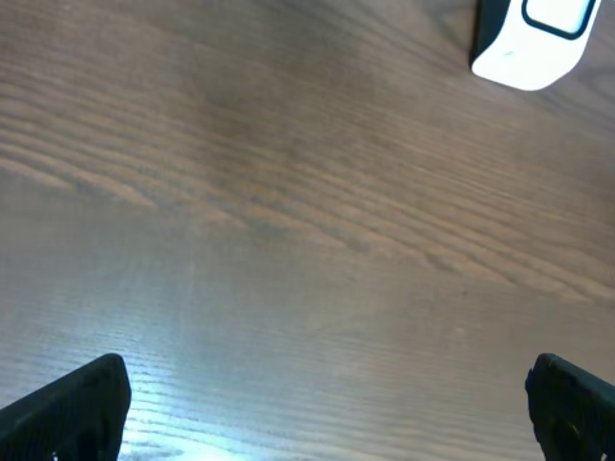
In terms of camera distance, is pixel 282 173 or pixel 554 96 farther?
pixel 554 96

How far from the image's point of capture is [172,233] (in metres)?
0.337

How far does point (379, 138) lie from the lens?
38.4 centimetres

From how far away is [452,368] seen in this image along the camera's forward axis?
1.280 ft

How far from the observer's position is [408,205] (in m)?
0.387

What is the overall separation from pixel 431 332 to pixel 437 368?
35 mm

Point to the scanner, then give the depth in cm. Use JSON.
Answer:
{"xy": [537, 36], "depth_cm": 35.7}

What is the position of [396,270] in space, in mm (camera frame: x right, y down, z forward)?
(82, 37, 381)

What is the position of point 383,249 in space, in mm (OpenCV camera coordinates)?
(70, 17, 379)

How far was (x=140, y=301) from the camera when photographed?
1.079ft

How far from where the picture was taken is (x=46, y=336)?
313 mm

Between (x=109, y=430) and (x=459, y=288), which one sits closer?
(x=109, y=430)

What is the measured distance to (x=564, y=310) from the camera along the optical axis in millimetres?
424

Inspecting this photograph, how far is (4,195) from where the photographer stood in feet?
1.022

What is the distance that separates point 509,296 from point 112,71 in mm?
413

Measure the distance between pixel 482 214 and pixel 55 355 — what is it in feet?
1.271

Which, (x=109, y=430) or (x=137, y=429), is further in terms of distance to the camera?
(x=137, y=429)

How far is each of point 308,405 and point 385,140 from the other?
0.809 feet
